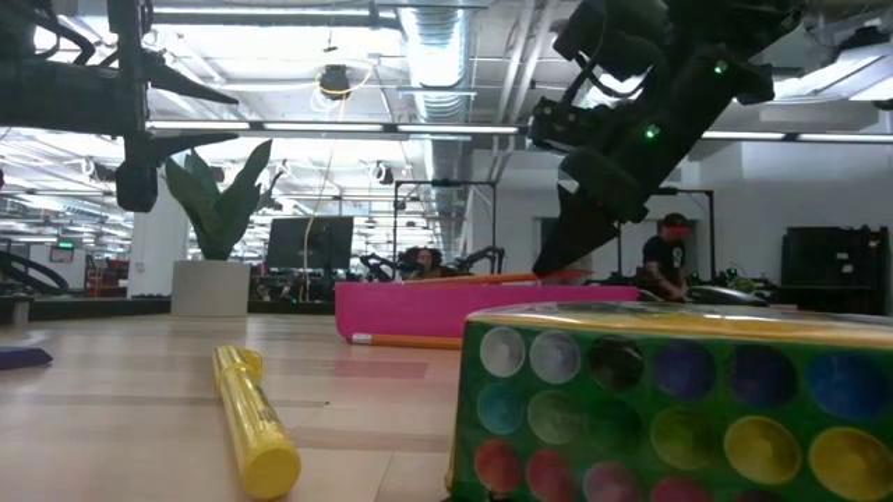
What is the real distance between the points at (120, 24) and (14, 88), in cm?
9.5
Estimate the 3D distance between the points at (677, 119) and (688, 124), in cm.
1.0
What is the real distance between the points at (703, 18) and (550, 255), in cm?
20.2
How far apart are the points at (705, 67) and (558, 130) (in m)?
0.105
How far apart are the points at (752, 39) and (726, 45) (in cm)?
2.9
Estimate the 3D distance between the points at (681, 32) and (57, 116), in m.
0.495
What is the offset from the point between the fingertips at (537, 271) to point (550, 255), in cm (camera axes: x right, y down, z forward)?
0.7, -1.3, -1.7
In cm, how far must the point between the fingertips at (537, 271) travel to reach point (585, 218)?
6.1
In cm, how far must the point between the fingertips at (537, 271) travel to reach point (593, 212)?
7.7
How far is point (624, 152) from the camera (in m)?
0.334
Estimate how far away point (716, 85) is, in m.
0.315
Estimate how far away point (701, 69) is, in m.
0.315
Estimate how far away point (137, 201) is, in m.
0.421
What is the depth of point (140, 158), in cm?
41.8
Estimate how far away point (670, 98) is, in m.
0.322
